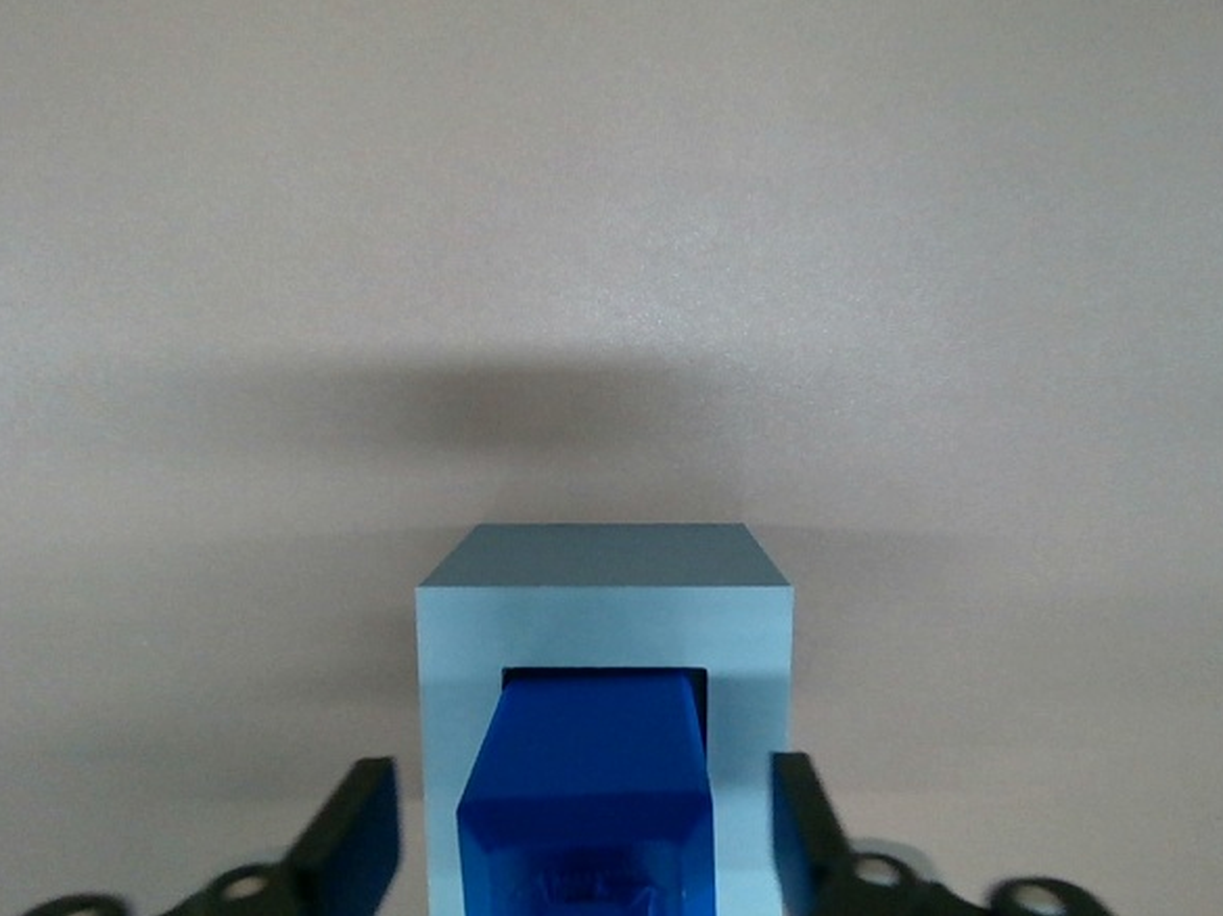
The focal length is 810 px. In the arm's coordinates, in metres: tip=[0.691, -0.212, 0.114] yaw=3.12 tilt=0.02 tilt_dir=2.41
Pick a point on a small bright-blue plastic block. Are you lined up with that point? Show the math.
Small bright-blue plastic block: pixel (588, 820)
Spot straight below the gripper: (590, 763)
Offset right in the picture ≈ 0.000 m
Offset up in the picture ≈ -0.004 m
Picture right, in the arm's axes = (cos(yaw), sin(yaw)) = (cos(3.12), sin(3.12)) = (-1.000, 0.022)
Picture up, in the arm's axes = (-sin(yaw), cos(yaw)) = (-0.022, -1.000)
Move = offset right × picture right + offset up × picture up = 0.000 × (-1.000, 0.022) + (-0.004) × (-0.022, -1.000) = (0.000, 0.004) m
Goal = tip + move = (0.691, -0.212) + (0.000, 0.004) = (0.691, -0.208) m
Distance to move = √(0.000² + 0.004²) = 0.004 m
Lined up (within 0.02 m)? 0.004 < 0.02, so yes
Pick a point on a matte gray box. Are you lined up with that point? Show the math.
Matte gray box: pixel (601, 609)
Spot straight below the gripper: (590, 763)
Offset right in the picture ≈ 0.001 m
Offset up in the picture ≈ 0.018 m
Picture right, in the arm's axes = (cos(yaw), sin(yaw)) = (cos(3.12), sin(3.12)) = (-1.000, 0.022)
Picture up, in the arm's axes = (-sin(yaw), cos(yaw)) = (-0.022, -1.000)
Move = offset right × picture right + offset up × picture up = 0.001 × (-1.000, 0.022) + 0.018 × (-0.022, -1.000) = (-0.001, -0.018) m
Goal = tip + move = (0.691, -0.212) + (-0.001, -0.018) = (0.690, -0.230) m
Distance to move = √((-0.001)² + (-0.018)²) = 0.018 m
Lined up (within 0.02 m)? 0.018 < 0.02, so yes
